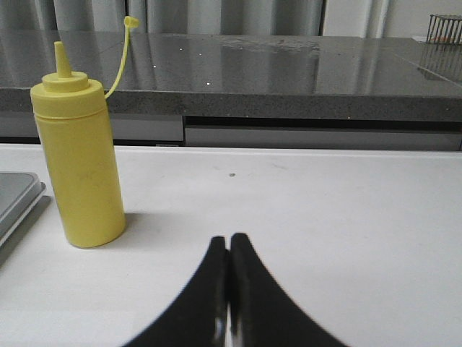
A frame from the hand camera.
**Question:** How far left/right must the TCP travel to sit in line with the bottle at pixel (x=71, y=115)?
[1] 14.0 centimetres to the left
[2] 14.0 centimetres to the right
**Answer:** [1]

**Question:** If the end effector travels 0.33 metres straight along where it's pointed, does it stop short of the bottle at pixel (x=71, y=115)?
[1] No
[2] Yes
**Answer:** [1]

